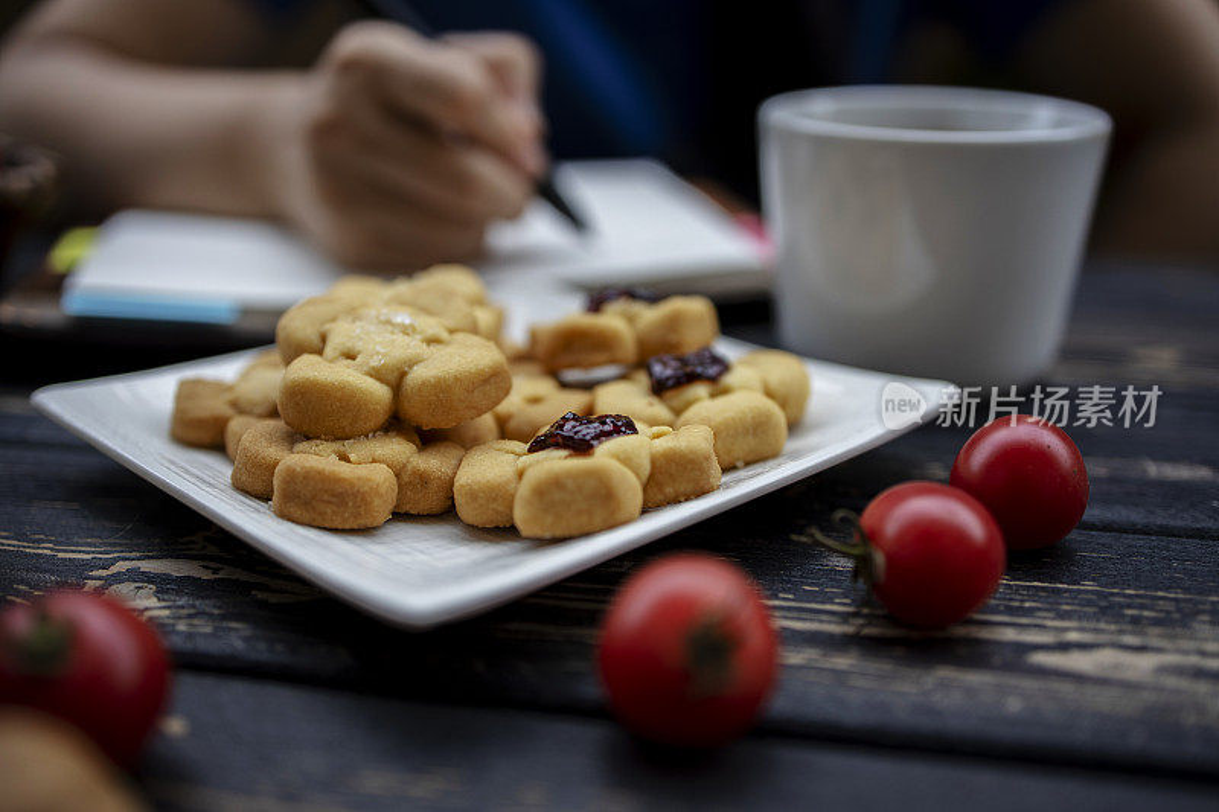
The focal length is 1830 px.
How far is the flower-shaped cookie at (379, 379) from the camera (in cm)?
36.5
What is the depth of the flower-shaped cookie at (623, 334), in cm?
41.7
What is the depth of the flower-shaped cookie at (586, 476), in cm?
35.2
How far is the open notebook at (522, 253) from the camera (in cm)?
54.4
